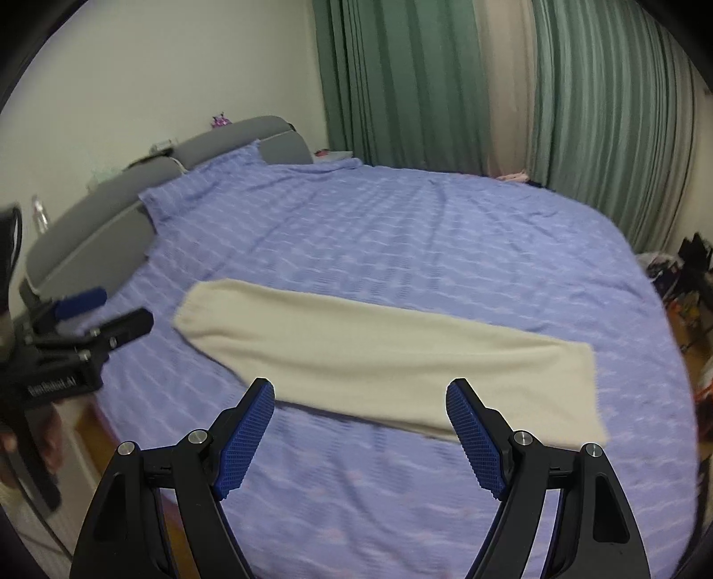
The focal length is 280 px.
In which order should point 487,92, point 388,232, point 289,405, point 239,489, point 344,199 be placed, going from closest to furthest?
point 239,489, point 289,405, point 388,232, point 344,199, point 487,92

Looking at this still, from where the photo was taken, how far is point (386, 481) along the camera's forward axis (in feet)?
1.06

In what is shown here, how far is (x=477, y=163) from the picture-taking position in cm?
181.0

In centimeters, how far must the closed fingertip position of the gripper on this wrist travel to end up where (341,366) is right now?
33.9

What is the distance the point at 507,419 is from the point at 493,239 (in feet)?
1.80

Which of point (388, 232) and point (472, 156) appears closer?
point (388, 232)

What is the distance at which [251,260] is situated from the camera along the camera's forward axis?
75.1 cm

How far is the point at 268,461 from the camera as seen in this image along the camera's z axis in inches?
14.12

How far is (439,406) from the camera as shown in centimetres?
38.5

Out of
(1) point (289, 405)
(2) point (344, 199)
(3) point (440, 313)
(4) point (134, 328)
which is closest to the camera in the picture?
(4) point (134, 328)

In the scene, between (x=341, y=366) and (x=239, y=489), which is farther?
(x=341, y=366)

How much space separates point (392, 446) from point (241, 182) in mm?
1083

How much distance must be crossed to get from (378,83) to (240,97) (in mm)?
1068

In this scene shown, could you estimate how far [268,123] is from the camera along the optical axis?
138.3 cm

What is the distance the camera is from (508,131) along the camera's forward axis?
1.50 meters

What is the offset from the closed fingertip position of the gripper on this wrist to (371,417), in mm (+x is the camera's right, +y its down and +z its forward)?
(16, 128, 255)

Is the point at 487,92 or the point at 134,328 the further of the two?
the point at 487,92

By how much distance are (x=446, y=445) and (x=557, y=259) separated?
25.14 inches

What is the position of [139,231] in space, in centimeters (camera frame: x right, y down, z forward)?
(-89.2, -30.1, 82.1)

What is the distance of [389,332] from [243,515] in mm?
405

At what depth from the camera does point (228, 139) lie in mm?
1151

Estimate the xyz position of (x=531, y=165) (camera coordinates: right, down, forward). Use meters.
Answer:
(1.281, -1.045, 1.572)

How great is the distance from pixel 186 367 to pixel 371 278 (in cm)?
46.6

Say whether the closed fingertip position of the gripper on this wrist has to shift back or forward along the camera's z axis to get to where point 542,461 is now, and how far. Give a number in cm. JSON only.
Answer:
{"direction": "back", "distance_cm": 6.9}

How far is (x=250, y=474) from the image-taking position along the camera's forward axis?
0.34 metres

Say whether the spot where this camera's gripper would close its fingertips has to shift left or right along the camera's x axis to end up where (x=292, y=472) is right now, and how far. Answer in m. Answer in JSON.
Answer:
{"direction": "left", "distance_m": 0.101}

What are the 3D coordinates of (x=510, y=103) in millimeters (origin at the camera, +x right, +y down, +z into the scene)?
(1074, -1444, 1347)
